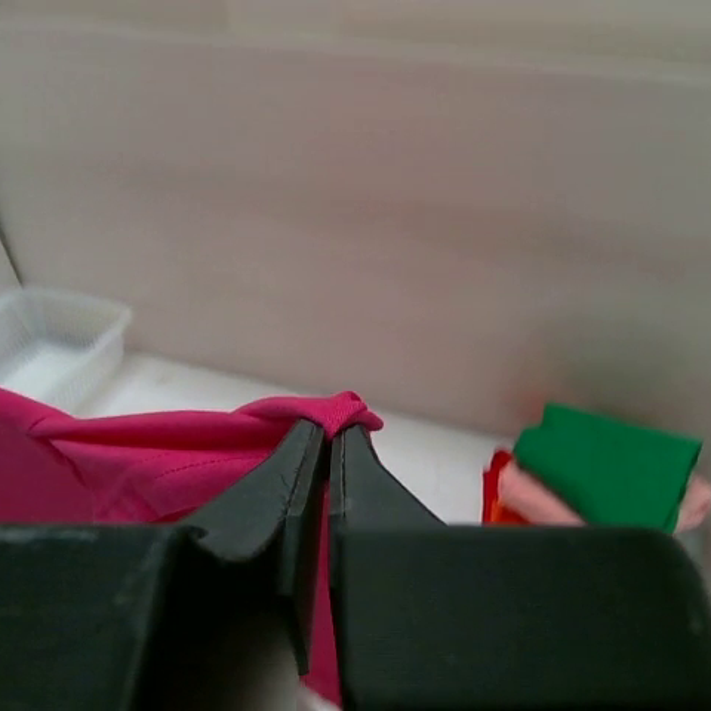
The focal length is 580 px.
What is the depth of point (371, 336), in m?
0.877
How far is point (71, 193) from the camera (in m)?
0.876
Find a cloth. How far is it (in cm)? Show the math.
Location: (622, 474)
Edges: (514, 448), (683, 491)
Size in the image = √((683 − 514)² + (491 − 448)²) = 174 px
Actual size ≈ 20.3 cm
Depth = focal length × actual size ÷ size in the image = 580 × 20.3 ÷ 174 = 67.7 cm
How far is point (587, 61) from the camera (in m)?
0.594
